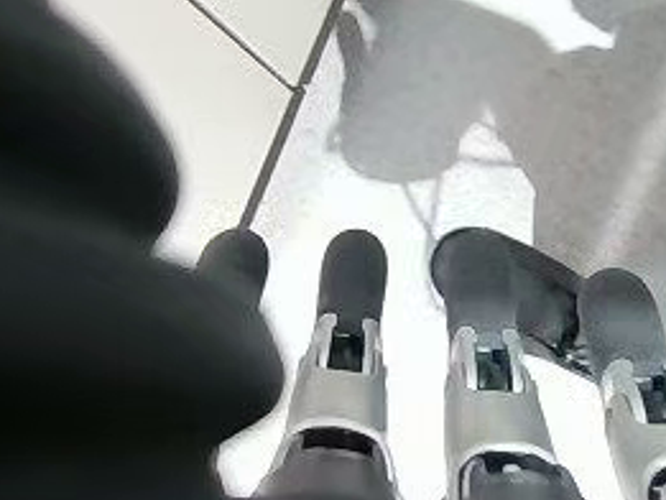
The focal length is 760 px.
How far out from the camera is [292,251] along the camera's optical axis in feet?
1.586

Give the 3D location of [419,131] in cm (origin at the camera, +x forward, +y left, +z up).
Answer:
(47.8, -5.5, 7.5)

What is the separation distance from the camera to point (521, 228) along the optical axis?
474 millimetres

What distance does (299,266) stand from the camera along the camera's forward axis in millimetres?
484

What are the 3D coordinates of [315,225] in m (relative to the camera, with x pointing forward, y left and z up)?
(0.481, 0.011, 0.015)

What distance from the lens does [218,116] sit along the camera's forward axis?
1.220 feet

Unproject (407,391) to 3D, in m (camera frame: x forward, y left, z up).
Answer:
(0.478, -0.047, -0.091)

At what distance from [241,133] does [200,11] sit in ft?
0.334

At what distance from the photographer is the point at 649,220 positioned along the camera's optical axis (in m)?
0.469

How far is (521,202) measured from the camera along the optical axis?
47.4cm

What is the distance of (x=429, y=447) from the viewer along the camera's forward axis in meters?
0.475

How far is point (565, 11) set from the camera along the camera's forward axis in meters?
0.474

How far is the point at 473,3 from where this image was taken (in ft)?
1.565
